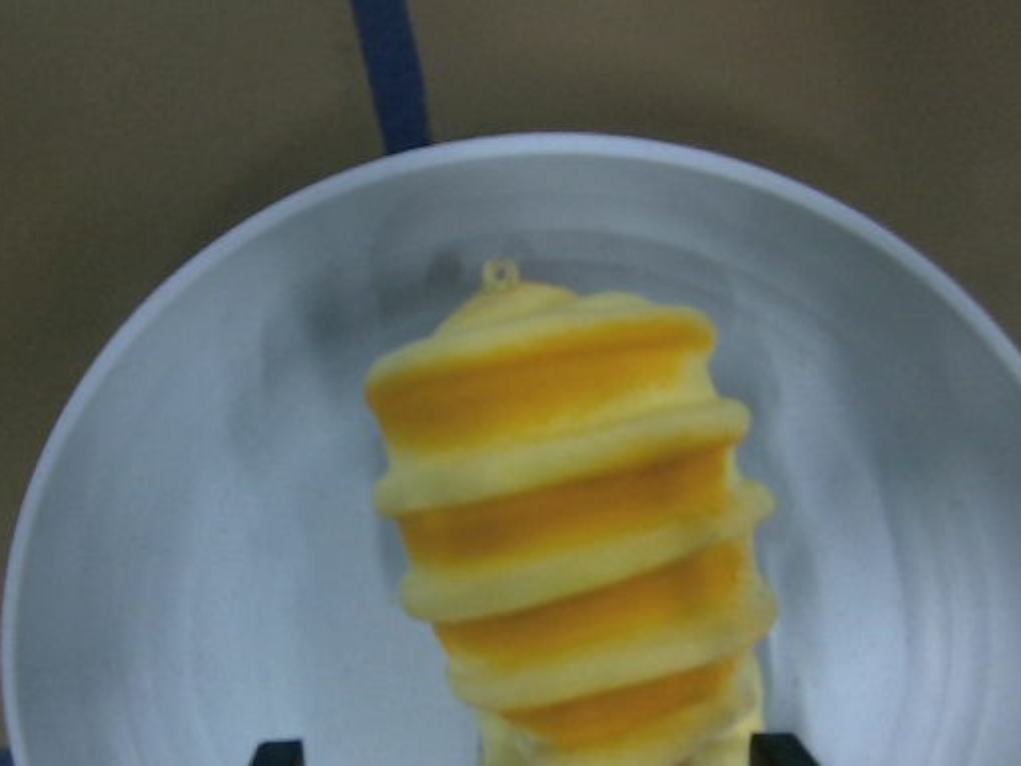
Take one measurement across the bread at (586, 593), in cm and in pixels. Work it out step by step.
Actual span ≈ 6.1 cm
Opposite edges: (403, 601), (768, 587)
Apparent span = √((768 - 403)² + (601 - 587)²) = 365 px
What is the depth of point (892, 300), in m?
0.154
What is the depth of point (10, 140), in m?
0.179
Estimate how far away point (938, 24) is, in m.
0.164
